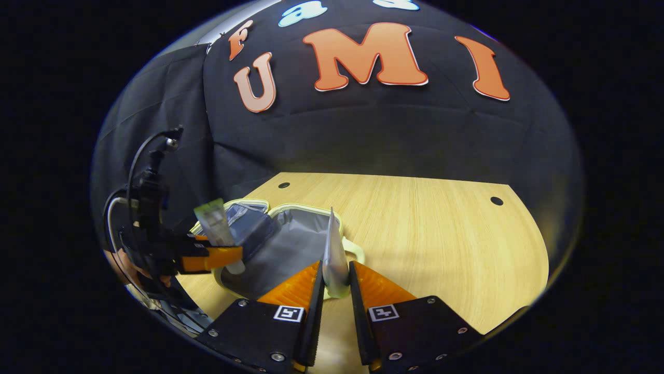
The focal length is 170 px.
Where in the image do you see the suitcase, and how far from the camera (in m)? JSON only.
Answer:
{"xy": [290, 244], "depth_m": 0.399}

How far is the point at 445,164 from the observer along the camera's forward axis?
0.502 meters

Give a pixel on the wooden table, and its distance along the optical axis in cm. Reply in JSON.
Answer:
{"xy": [441, 234], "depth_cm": 34.9}

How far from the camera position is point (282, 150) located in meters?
0.730

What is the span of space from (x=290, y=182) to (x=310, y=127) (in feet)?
0.988

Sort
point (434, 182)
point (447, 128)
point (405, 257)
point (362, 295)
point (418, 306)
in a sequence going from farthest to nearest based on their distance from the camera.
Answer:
point (434, 182)
point (447, 128)
point (405, 257)
point (362, 295)
point (418, 306)

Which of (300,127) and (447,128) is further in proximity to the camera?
(300,127)

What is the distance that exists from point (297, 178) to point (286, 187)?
8.6 cm

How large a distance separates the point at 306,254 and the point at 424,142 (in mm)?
530

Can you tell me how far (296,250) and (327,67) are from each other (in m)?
0.636

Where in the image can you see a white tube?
(332,244)

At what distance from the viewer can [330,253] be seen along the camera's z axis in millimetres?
113

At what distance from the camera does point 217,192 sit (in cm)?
86.2

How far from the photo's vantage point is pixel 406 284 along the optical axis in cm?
25.8

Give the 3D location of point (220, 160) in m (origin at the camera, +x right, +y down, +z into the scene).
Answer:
(-0.725, -0.224, 0.854)

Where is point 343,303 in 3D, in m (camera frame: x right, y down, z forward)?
(0.017, 0.237, 0.245)

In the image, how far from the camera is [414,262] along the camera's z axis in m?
0.301

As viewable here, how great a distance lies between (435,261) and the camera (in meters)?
0.285

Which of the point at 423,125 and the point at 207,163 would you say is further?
the point at 207,163

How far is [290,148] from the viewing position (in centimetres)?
70.4
